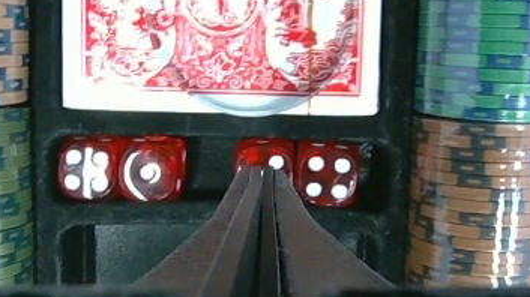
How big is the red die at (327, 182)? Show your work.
True size ≈ 1.9 cm
Edges: (327, 143), (327, 206)
Apparent size = 206 - 143 = 63 px
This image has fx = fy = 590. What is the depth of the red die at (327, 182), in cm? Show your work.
Distance = focal length · true size / apparent size = 590 · 1.9 / 63 = 17.8 cm
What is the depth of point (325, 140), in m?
0.17
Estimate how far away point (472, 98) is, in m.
0.15
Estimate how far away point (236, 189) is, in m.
0.12
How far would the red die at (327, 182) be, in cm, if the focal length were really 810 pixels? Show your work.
Distance = focal length · true size / apparent size = 810 · 1.9 / 63 = 24.4 cm
